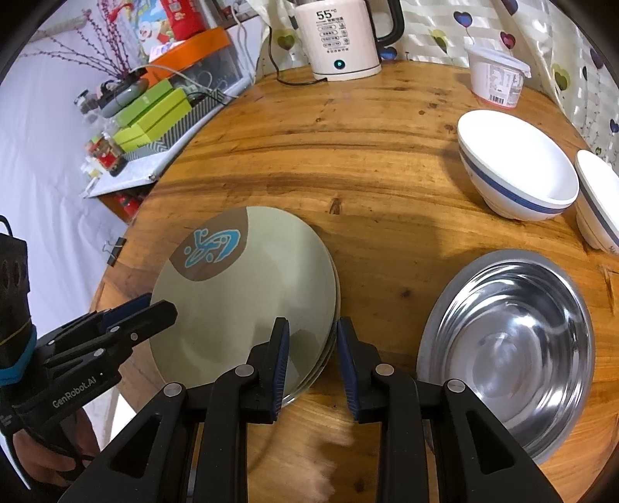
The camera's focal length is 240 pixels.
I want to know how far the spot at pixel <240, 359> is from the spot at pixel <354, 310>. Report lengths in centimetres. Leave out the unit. 8.1
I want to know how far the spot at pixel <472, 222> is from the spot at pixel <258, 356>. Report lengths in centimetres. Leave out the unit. 18.1
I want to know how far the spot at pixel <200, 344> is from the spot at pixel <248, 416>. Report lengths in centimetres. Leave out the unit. 9.8
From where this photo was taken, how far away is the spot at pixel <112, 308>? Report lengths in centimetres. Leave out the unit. 23.4
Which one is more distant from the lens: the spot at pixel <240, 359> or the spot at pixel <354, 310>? spot at pixel <354, 310>
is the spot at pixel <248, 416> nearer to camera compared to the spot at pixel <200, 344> yes
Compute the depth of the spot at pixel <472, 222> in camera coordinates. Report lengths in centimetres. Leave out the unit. 15.7
